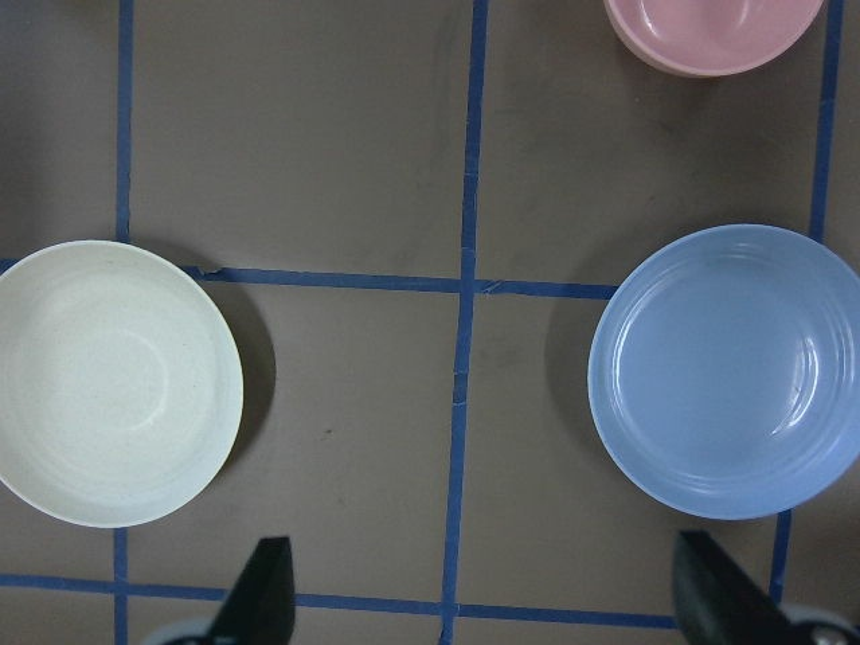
fingers to the white plate located at (114, 383) forward along the tool axis: 289 mm
the blue plate located at (726, 370) along-axis offset from the jaw tips: 280 mm
left or right from the jaws to the white plate located at (114, 383): left
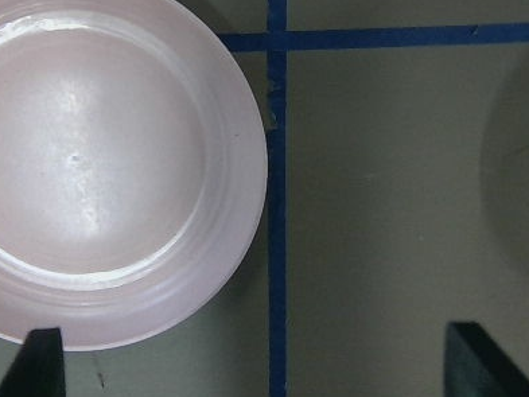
fingers to the pink plate located at (63, 174) forward along the tool axis: 178 mm
left or right from the jaws to the pink plate located at (63, 174): left
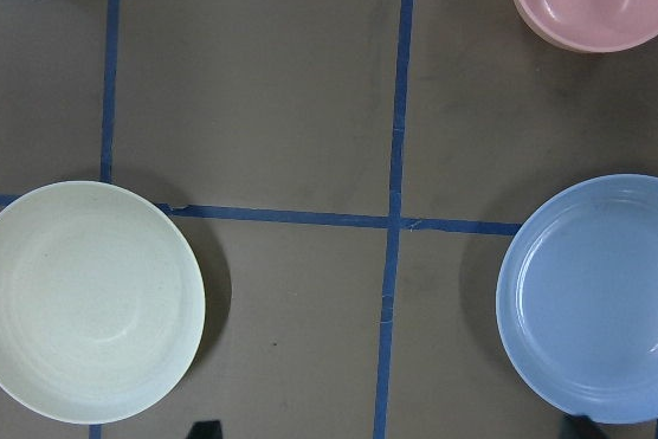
fingers to the blue plate located at (610, 297) forward along the tool axis: 296 mm
left or right from the jaws to the cream plate located at (85, 299): left
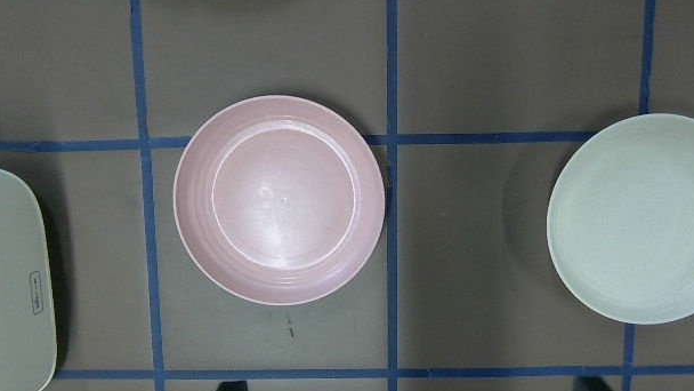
fingers to the cream plate located at (643, 216) forward along the tool axis: 362 mm
left or right from the jaws to the cream plate located at (643, 216): right
